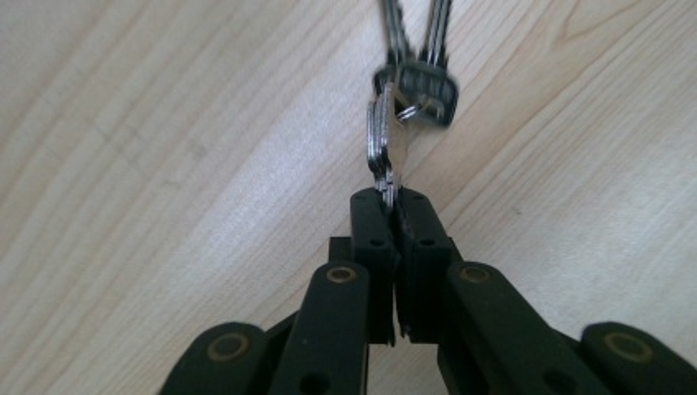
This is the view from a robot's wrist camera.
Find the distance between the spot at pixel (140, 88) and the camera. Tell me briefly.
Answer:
Looks like 13.1 cm.
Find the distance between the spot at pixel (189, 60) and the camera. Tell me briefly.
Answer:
Looks like 12.9 cm.
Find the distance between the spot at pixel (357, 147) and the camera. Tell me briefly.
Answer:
Looks like 12.8 cm.
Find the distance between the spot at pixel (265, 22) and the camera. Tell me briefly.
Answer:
Looks like 12.7 cm.
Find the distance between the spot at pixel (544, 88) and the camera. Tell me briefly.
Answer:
Looks like 12.3 cm.
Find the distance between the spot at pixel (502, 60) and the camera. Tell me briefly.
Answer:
Looks like 12.3 cm.
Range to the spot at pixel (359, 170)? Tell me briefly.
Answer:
12.8 cm, roughly.
